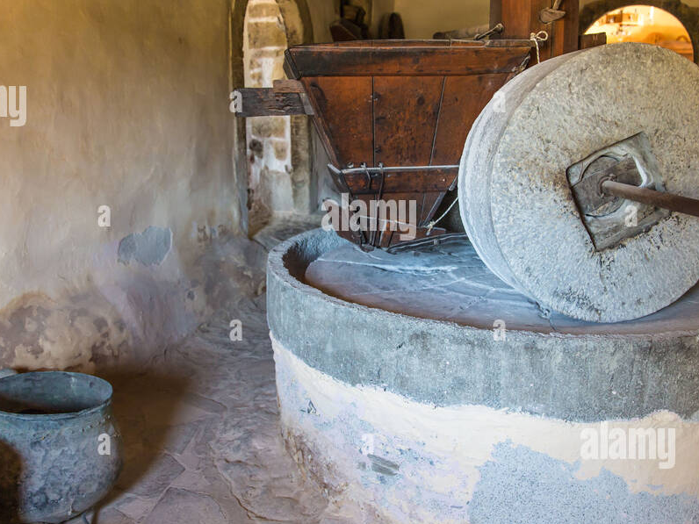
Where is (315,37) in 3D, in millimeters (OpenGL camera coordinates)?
(-305, 2049, -6796)

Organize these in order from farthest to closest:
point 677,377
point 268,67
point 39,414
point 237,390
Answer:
point 268,67
point 237,390
point 39,414
point 677,377

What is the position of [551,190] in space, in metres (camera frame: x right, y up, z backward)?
(0.68, 0.24, -2.48)

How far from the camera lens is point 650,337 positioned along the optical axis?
7.68ft

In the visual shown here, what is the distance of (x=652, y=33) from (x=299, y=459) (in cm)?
1174

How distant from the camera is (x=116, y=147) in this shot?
4.22 m

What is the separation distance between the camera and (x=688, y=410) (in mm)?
2391

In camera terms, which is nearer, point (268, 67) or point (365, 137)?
point (365, 137)

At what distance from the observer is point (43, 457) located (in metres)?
2.72

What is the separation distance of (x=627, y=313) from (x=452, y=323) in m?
0.66

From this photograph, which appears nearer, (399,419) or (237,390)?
(399,419)

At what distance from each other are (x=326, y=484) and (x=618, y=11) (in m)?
10.0

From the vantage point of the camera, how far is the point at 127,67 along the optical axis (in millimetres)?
4263

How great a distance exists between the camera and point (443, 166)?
11.2 feet

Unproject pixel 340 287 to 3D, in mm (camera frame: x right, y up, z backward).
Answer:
(-38, -108, -3182)

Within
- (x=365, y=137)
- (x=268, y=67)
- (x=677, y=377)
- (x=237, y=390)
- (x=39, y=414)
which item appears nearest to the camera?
(x=677, y=377)

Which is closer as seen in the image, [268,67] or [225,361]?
[225,361]

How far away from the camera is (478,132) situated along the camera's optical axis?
8.78ft

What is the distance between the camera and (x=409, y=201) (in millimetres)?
3451

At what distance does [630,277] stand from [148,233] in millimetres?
2942

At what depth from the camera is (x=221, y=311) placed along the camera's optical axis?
16.8 feet

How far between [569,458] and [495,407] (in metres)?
0.30

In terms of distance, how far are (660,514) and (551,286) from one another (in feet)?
2.80
